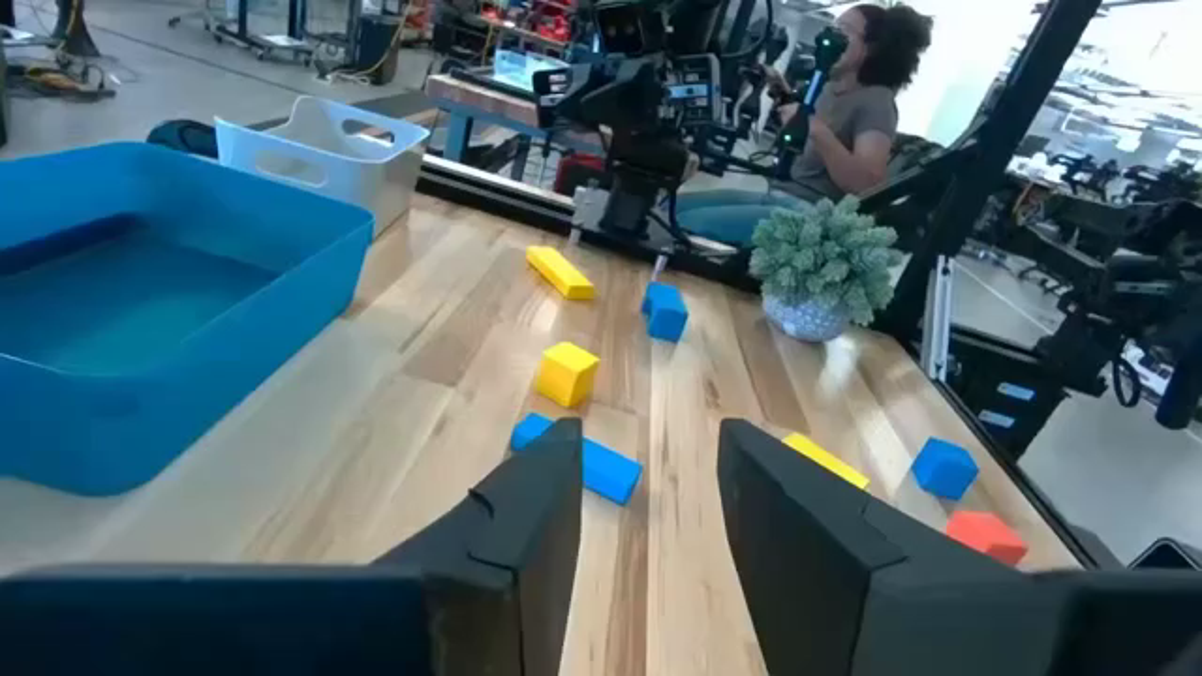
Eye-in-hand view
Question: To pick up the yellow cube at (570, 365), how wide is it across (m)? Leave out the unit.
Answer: 0.04

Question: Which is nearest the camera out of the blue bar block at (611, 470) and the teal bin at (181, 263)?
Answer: blue bar block

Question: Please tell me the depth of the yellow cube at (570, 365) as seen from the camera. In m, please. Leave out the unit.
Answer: 0.41

